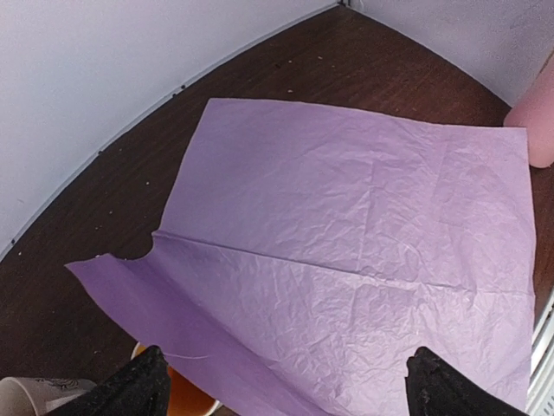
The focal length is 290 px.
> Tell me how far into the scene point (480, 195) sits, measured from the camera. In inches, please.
14.1 inches
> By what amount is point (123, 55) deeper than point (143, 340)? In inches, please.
9.2 inches
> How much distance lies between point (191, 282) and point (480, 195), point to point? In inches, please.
16.4 inches
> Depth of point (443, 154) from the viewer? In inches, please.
15.7 inches
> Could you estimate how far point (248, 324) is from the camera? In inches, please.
12.7 inches
